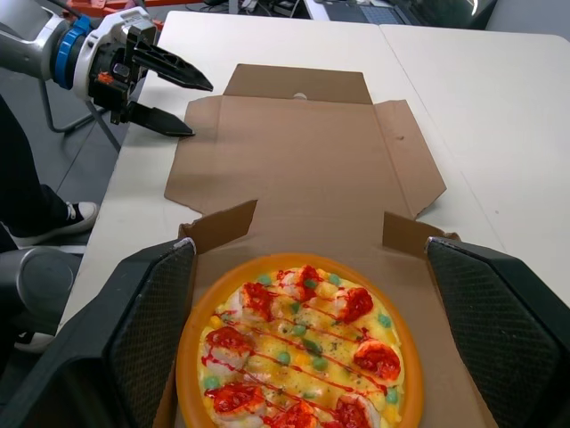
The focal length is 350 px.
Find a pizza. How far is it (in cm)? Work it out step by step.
Location: (299, 349)
Opposite edges: (199, 346), (400, 346)
Size in the image = 400 - 199 = 201 px
True size ≈ 14.3 cm
Depth = focal length × true size / size in the image = 350 × 14.3 / 201 = 24.9 cm
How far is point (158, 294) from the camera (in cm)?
7.5
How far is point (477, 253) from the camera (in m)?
0.081
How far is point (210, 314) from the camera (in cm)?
26.1
